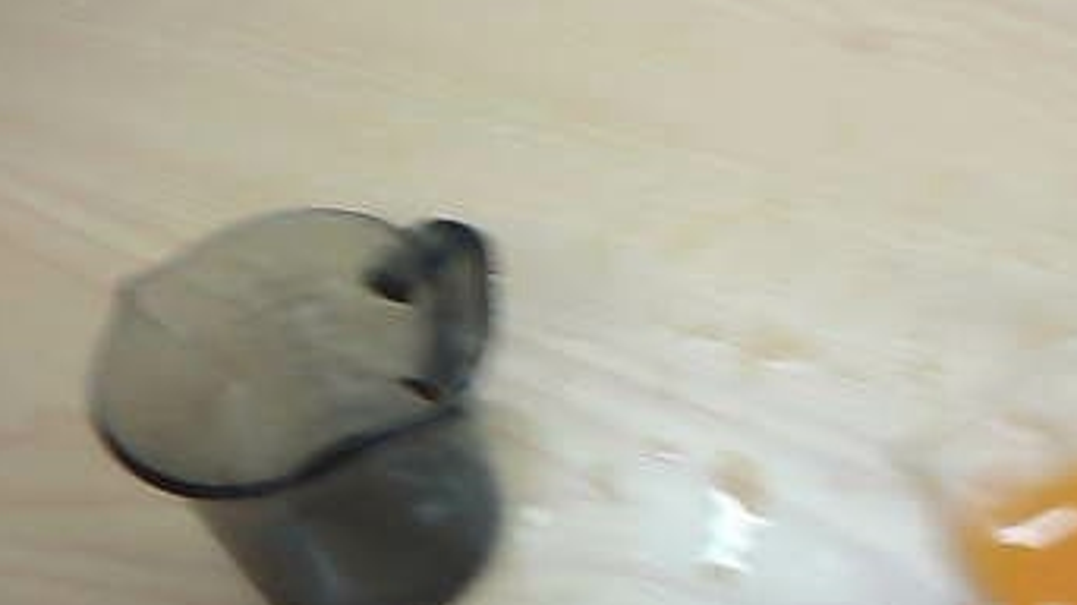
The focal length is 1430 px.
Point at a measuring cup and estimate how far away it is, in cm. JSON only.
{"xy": [281, 376], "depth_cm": 24.7}
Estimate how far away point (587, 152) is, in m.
0.337
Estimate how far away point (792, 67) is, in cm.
34.6
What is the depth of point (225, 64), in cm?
36.7
